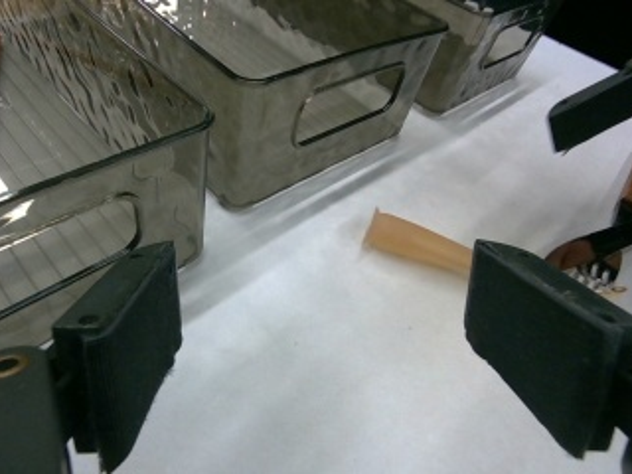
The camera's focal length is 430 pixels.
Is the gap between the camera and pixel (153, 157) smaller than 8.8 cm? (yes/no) no
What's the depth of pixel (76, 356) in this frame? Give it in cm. approx. 6.3 cm
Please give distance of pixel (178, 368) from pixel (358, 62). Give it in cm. approx. 16.0 cm
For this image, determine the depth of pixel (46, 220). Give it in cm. approx. 11.7 cm
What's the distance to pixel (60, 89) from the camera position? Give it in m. approx. 0.249 m
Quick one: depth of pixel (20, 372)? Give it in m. approx. 0.059 m
